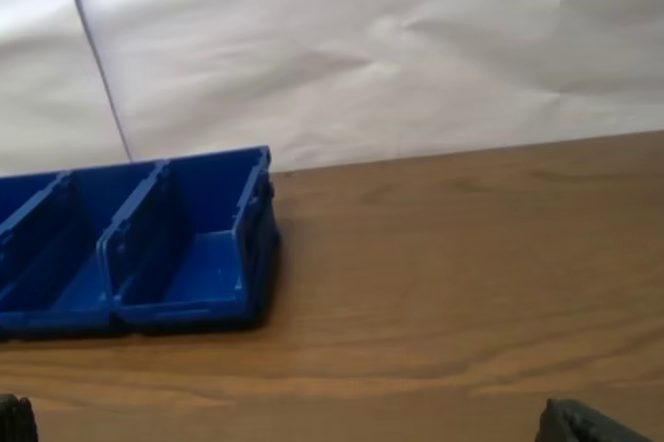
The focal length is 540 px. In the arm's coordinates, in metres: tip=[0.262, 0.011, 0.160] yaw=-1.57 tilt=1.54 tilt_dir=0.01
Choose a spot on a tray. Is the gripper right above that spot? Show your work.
Tray: at (81, 249)
Going straight down, the gripper lands: below the image
Gap right in the image: about -0.230 m
Gap up in the image: about 0.349 m
Image right, in the arm's axes = (cos(yaw), sin(yaw)) = (cos(-1.57), sin(-1.57)) = (0.001, -1.000)
Image up, in the arm's axes = (-sin(yaw), cos(yaw)) = (1.000, 0.001)
Move = gap right * image right + gap up * image up = -0.230 * (0.001, -1.000) + 0.349 * (1.000, 0.001) = (0.349, 0.230) m
Target = tip + move = (0.262, 0.011) + (0.349, 0.230) = (0.611, 0.241) m
Length of the move = sqrt(0.349^2 + 0.230^2) = 0.418 m
Lined up (within 0.02 m)? 0.418 >= 0.02, so no
